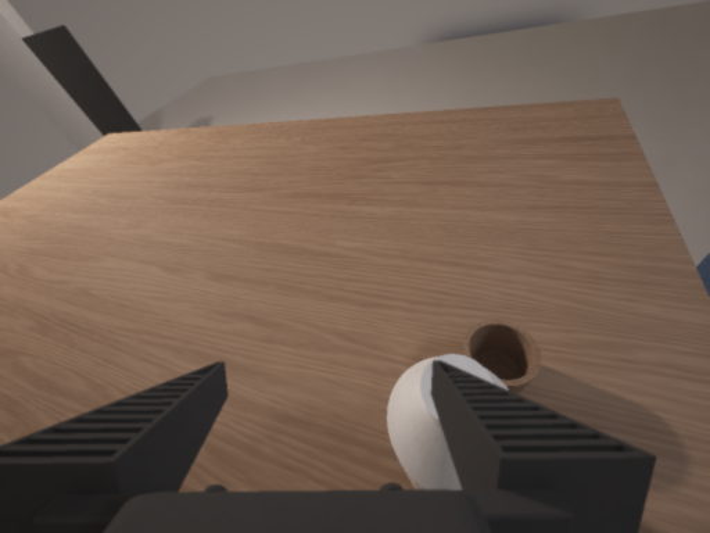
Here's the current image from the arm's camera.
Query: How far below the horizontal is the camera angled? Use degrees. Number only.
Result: 47
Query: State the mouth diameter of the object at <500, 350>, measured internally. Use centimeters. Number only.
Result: 5
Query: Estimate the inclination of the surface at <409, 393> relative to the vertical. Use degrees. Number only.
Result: 36
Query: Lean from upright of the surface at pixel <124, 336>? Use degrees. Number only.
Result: 90
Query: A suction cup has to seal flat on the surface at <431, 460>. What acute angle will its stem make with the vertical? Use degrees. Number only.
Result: 54
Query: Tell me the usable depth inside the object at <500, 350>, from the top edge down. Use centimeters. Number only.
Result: 4
